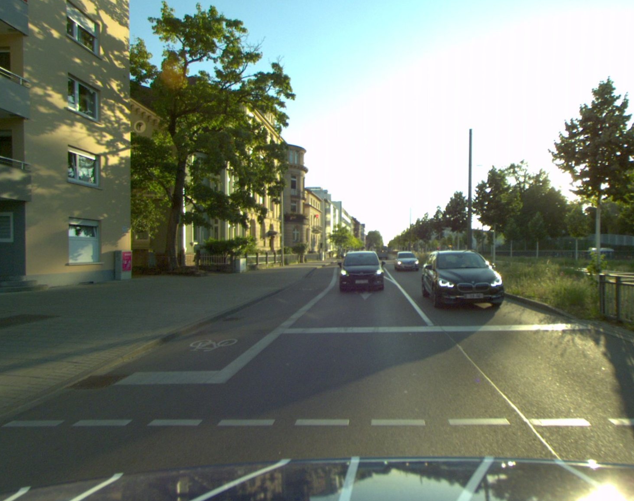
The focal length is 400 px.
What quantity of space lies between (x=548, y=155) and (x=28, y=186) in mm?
16670

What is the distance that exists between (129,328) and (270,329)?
115 inches

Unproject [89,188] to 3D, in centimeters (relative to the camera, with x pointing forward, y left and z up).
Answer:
(1720, 909, 247)

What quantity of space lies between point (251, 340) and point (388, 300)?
21.3 ft

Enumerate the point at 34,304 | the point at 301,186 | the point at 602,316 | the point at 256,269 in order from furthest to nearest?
the point at 301,186, the point at 256,269, the point at 34,304, the point at 602,316

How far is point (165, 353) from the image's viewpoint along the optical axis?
7283 mm

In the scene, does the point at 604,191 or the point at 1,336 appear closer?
the point at 1,336

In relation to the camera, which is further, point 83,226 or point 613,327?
point 83,226

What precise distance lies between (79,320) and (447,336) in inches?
329

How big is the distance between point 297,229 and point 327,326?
48361mm

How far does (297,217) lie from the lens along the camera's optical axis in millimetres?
56509

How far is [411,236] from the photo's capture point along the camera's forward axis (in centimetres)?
6892

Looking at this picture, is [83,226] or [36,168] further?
[83,226]

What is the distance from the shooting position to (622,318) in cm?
689

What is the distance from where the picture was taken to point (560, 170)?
11.0 meters

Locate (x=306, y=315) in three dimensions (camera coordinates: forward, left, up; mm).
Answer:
(10707, 211, -1764)

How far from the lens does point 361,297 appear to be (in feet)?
47.9

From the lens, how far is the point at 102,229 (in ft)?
59.1

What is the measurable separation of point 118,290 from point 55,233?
2.95 meters

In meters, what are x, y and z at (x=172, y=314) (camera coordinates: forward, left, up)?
(10.65, 3.65, -1.66)

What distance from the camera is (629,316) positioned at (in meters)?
7.66

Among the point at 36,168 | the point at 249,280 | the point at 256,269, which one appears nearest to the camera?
the point at 36,168

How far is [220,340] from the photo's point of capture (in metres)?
8.12
